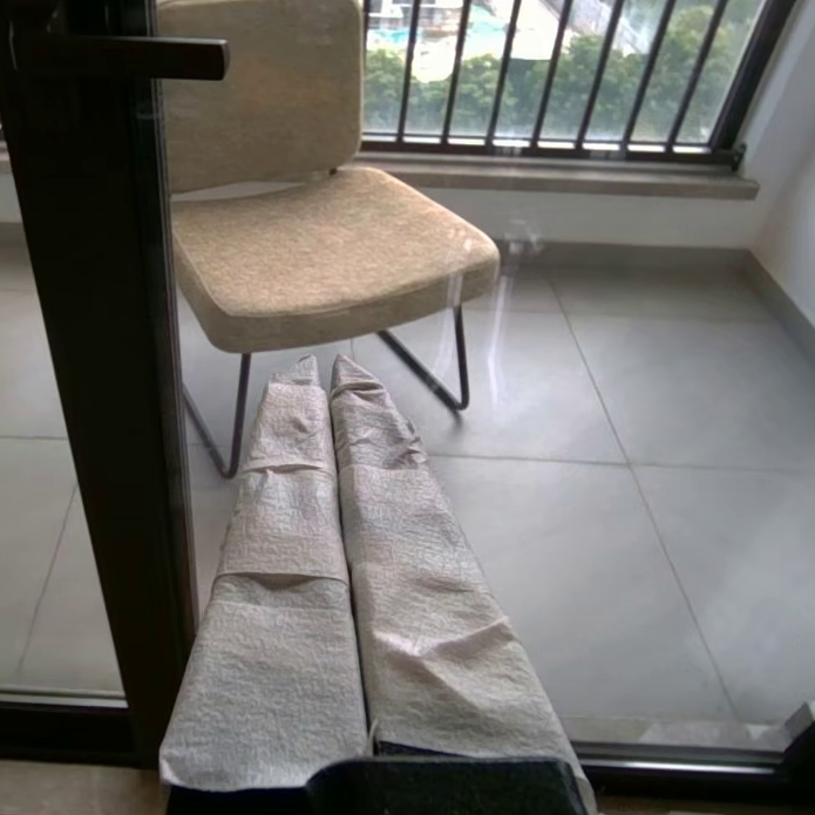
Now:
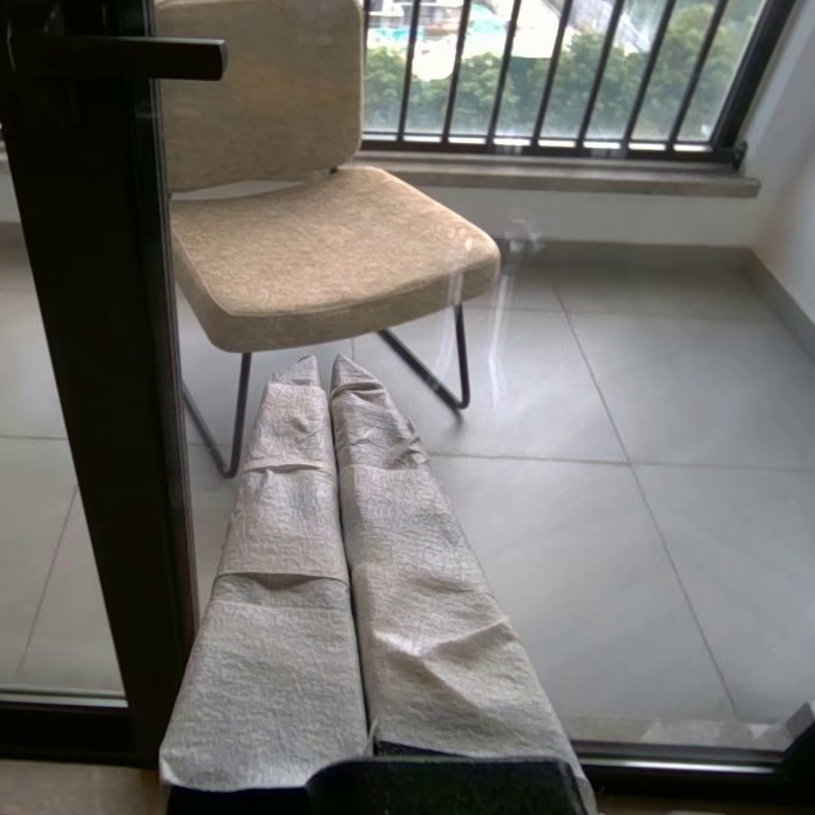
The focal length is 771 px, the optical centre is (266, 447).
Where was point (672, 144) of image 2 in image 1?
[671, 146]
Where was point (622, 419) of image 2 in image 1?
[620, 420]
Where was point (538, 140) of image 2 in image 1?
[537, 141]
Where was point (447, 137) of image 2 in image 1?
[446, 138]
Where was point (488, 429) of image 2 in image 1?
[487, 430]
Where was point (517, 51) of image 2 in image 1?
[516, 52]
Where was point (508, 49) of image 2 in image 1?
[507, 51]
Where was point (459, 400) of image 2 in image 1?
[458, 401]
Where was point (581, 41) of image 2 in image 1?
[579, 43]
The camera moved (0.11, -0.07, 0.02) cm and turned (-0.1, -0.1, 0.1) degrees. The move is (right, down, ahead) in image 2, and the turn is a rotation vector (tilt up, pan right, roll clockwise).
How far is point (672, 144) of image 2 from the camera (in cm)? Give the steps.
In image 1: (671, 146)
Lens distortion: small
Without the rotation = (671, 146) rotated by (0.1, 0.1, -0.1) degrees = (672, 143)
Disparity in y = 143 − 144 = -1 px, too small to triangulate
Estimated depth ≈ 179.2 cm
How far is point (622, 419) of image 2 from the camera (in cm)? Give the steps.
In image 1: (620, 420)
Lens distortion: small
Without the rotation = (620, 420) rotated by (0.1, 0.1, -0.1) degrees = (622, 418)
Disparity in y = 418 − 419 = -1 px, too small to triangulate
Estimated depth ≈ 153.4 cm
